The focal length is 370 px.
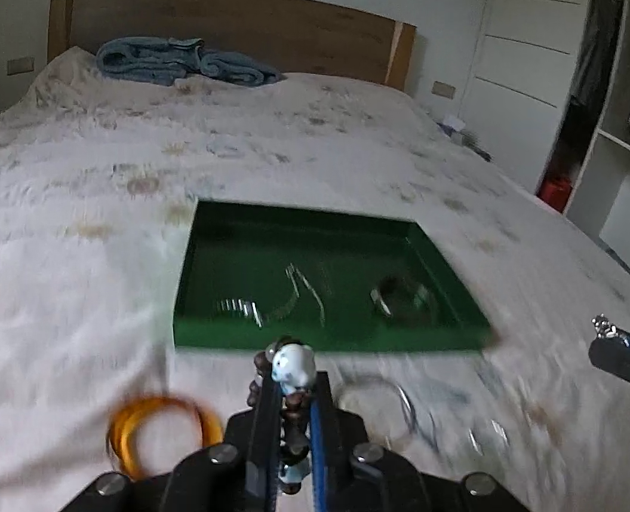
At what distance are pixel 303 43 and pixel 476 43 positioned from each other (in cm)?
110.7

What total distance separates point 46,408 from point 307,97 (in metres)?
1.346

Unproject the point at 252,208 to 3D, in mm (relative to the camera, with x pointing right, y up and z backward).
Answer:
(-79, 61, -457)

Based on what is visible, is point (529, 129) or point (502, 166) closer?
point (529, 129)

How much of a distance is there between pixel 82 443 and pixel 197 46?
4.782 ft

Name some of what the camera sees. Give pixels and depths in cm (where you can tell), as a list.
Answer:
- silver ring (400, 408)
- green tray (331, 343): 30.0 cm
- blue blanket (182, 61): 121.9 cm
- dark beaded bracelet (294, 367)

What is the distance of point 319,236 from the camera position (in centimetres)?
48.0

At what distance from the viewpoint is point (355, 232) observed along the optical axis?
500 mm

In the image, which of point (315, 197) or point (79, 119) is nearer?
point (315, 197)

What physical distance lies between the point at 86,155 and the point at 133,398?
0.581m

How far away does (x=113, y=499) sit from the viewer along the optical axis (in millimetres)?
55

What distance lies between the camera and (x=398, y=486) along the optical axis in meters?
0.065

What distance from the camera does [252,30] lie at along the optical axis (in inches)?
58.95

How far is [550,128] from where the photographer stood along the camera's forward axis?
1457 mm

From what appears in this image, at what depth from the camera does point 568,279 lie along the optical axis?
538 millimetres

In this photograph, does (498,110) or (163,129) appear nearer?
(163,129)

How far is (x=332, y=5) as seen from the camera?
1527mm

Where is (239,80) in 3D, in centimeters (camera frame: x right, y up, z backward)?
(-29.1, 70.8, -133.4)
